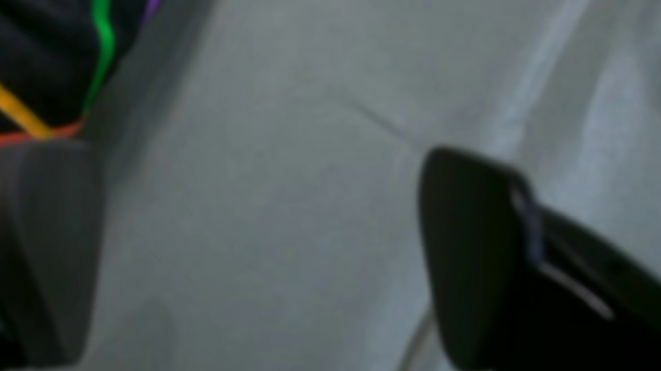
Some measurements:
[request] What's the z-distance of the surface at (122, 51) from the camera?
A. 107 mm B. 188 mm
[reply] B. 188 mm
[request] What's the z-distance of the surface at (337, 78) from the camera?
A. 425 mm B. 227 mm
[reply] B. 227 mm
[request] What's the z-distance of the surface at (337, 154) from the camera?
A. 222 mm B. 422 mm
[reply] A. 222 mm
